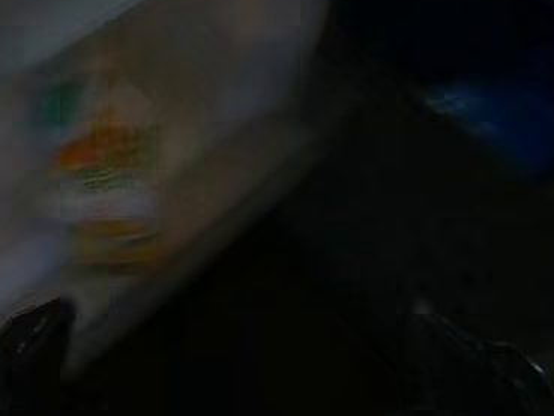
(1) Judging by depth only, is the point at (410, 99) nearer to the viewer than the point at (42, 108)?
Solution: No
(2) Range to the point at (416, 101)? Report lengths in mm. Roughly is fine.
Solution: 1141
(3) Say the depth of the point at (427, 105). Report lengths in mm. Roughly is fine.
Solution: 1139
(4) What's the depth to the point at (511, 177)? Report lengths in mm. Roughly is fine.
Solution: 1096
